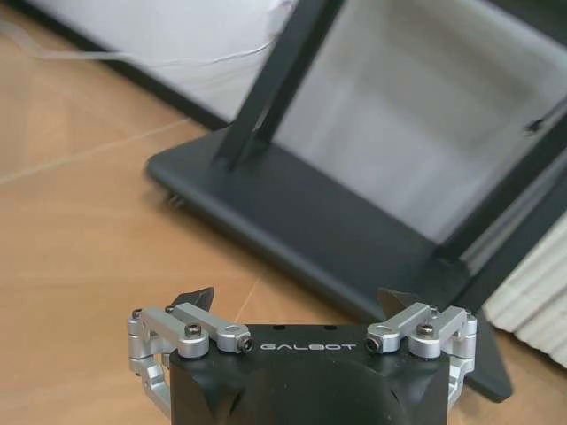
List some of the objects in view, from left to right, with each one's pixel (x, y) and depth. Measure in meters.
1. white cable: [17, 34]; 0.891 m
2. black metal stand: [334, 241]; 0.655 m

